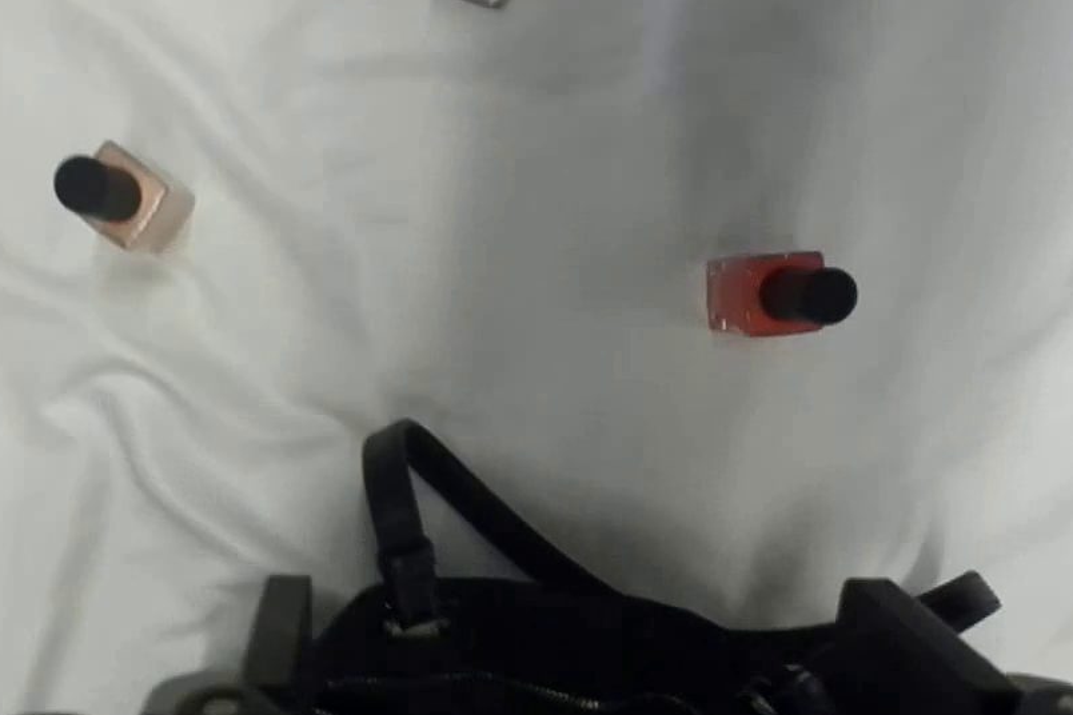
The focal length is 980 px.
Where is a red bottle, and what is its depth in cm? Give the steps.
Pixel: (776, 292)
Edges: (780, 254), (784, 334)
Span in pixels = √((784 - 780)² + (334 - 254)²) = 80 px
True span ≈ 2.7 cm
Depth = focal length · true span / span in pixels = 980 · 2.7 / 80 = 33.1 cm
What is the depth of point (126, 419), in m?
0.384
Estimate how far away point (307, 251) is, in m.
0.372
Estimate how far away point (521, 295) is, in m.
0.374
